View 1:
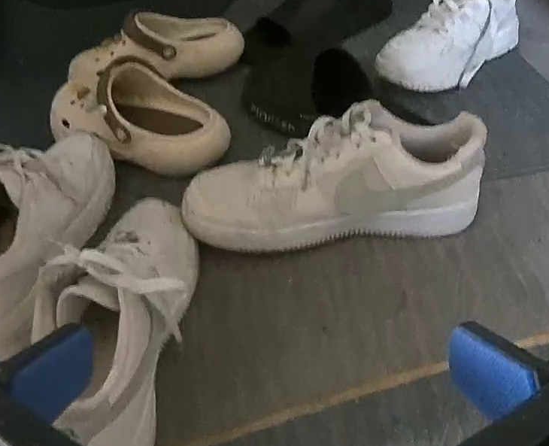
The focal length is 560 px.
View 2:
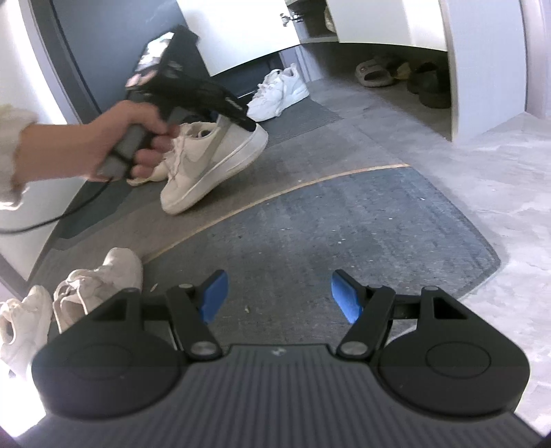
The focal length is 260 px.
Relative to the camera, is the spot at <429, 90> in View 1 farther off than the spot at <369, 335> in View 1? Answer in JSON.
{"value": true}
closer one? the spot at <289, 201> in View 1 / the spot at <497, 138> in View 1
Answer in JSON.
{"value": "spot at <289, 201> in View 1"}
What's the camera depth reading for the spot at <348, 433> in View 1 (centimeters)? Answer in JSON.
{"value_cm": 37}
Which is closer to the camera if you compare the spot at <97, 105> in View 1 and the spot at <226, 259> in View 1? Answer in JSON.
{"value": "spot at <226, 259> in View 1"}
